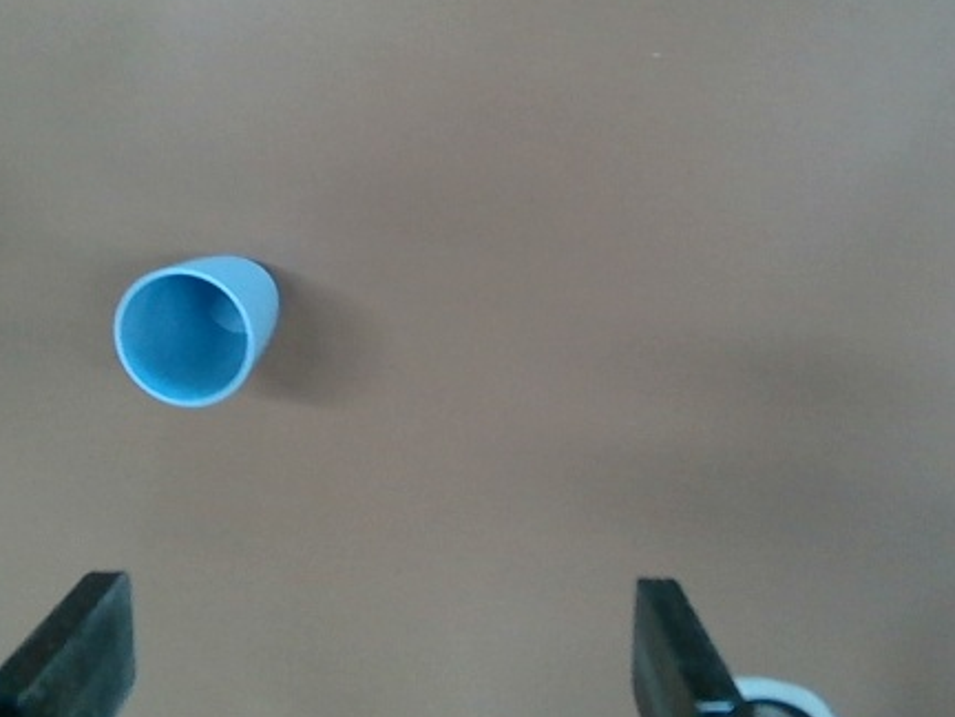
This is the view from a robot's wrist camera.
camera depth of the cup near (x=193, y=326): 54.9 cm.
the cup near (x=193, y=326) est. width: 8.7 cm.
